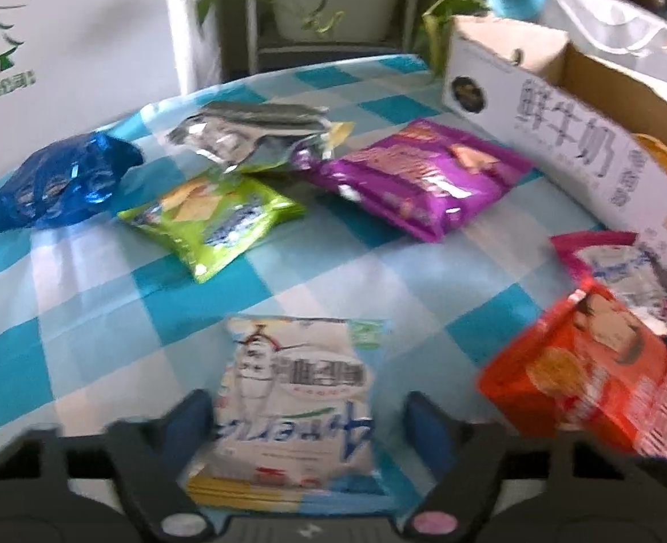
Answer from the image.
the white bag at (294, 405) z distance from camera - 14.0 centimeters
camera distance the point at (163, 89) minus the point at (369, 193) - 14.8 centimeters
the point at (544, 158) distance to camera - 27.8 centimeters
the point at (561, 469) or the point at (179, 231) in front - the point at (561, 469)
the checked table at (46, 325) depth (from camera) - 17.7 centimeters
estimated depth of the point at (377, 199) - 21.3 centimeters
